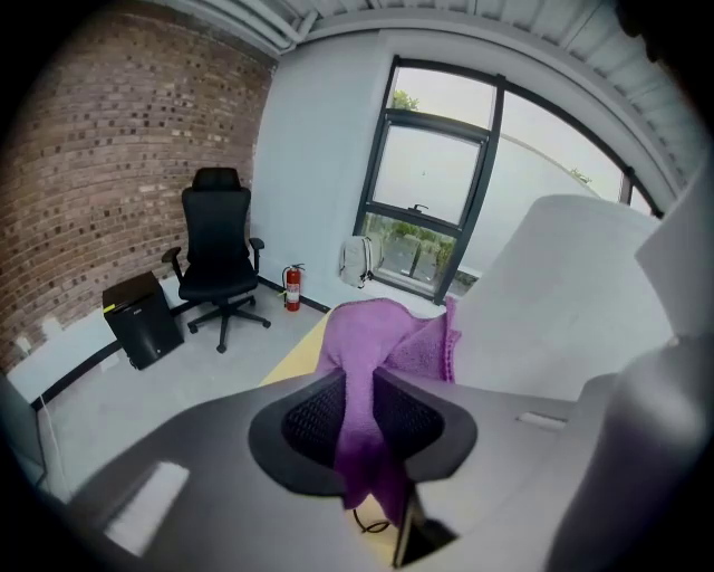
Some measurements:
The distance between the lens and the cloth @ <385, 342> is 5 inches.
The estimated depth of pixel <353, 381> from the camera is 4 inches.
Pixel <223, 239> appears at a camera distance of 41 inches.
The cloth @ <385, 342> and pixel <233, 219> are 56 inches apart.
The camera sees pixel <473, 249> at a depth of 49 inches.
